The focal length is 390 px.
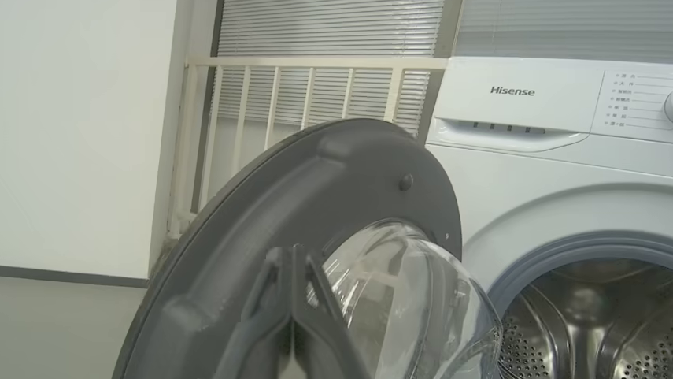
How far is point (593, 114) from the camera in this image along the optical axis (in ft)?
1.679

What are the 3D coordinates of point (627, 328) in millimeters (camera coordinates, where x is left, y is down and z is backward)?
(-575, 275, -779)

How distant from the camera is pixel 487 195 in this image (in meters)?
0.557

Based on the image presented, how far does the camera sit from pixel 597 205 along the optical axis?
1.696ft

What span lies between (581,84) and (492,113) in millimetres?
106

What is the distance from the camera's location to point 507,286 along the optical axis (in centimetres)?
55.6

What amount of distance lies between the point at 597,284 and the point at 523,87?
19.44 inches

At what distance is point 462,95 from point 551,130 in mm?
126

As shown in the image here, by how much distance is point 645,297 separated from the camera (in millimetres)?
763

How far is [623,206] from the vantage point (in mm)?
504

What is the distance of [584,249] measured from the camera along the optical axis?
51.9cm

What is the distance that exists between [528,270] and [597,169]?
6.05 inches

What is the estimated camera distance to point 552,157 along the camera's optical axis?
526 mm

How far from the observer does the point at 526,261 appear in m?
0.548

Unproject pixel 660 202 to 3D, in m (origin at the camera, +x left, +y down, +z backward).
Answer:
(-0.387, 0.017, -0.488)

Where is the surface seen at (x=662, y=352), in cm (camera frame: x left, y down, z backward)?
(-62.7, 31.4, -75.3)
